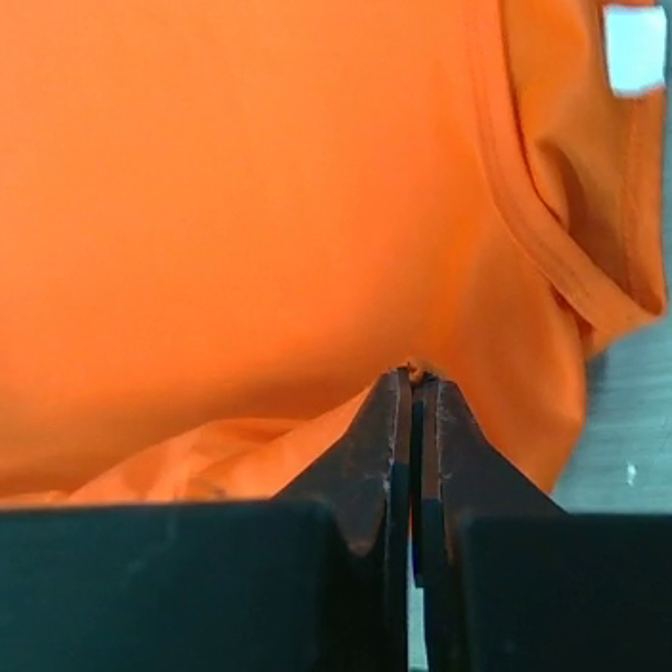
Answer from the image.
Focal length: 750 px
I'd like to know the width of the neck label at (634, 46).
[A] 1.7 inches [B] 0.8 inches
[B] 0.8 inches

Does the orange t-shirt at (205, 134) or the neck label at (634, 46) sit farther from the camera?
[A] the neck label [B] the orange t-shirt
[B] the orange t-shirt

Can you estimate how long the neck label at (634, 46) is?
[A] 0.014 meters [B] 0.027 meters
[B] 0.027 meters

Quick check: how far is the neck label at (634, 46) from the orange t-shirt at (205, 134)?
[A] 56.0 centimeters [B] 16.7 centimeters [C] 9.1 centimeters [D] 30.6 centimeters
[B] 16.7 centimeters

